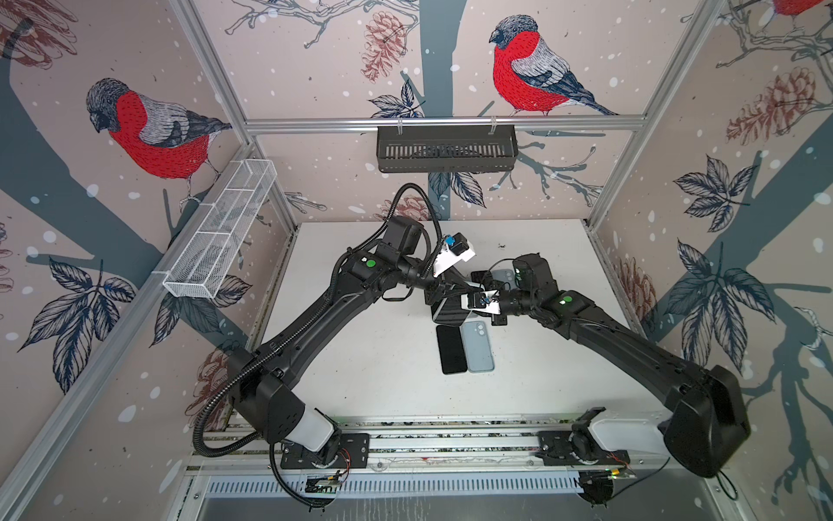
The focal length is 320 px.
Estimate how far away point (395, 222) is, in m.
0.57
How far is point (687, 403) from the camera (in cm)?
40.4
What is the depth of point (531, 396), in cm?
83.5
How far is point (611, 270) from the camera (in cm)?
116.5
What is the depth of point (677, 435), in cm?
43.4
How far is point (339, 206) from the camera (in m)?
1.24
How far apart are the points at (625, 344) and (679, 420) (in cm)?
11.2
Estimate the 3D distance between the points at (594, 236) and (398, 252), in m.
1.01
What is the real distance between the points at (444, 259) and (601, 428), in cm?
44.9
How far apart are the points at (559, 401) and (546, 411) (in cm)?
5.6
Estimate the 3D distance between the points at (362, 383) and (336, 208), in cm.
67.6
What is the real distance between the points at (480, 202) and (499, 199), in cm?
7.4
